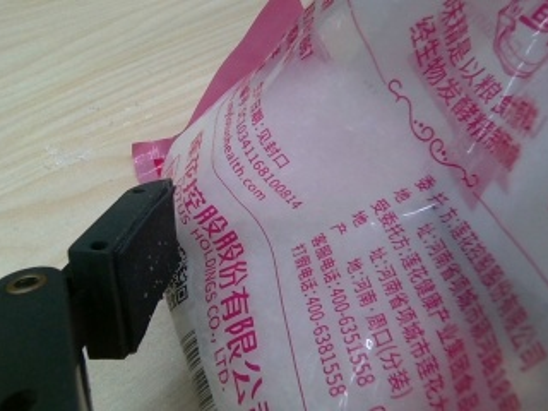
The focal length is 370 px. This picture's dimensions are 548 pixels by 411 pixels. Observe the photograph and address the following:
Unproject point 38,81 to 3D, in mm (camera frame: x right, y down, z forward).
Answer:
(-123, -65, 194)

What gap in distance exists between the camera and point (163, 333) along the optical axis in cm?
12.4

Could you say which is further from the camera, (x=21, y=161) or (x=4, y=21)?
(x=4, y=21)

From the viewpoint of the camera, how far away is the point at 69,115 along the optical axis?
180mm

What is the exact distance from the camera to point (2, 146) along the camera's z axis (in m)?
0.166

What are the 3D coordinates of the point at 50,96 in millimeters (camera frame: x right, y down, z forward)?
(-113, -55, 187)

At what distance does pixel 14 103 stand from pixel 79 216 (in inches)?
3.27

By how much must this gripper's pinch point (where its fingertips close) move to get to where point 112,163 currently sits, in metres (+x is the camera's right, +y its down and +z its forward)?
(-0.081, -0.026, 0.050)

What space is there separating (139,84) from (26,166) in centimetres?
7.0

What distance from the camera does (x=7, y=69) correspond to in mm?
198

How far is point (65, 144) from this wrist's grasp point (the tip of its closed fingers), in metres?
0.123

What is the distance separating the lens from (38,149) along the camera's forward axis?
166 millimetres

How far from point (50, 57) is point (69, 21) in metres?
0.039

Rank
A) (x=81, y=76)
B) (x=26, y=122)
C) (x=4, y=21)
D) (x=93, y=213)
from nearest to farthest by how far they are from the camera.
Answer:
1. (x=93, y=213)
2. (x=26, y=122)
3. (x=81, y=76)
4. (x=4, y=21)

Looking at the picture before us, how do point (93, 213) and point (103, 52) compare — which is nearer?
point (93, 213)

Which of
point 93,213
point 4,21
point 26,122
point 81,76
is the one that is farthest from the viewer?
point 4,21

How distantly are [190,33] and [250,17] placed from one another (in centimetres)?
4.3

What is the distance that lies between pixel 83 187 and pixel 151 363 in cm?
8.1

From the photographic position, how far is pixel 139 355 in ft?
0.392

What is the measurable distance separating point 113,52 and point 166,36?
33 mm

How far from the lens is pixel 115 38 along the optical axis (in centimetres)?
22.1

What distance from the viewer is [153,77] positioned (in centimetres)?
20.1

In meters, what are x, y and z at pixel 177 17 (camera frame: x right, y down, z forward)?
(-0.062, -0.121, 0.238)

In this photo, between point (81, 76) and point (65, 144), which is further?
point (81, 76)

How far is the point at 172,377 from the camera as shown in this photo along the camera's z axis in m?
0.116
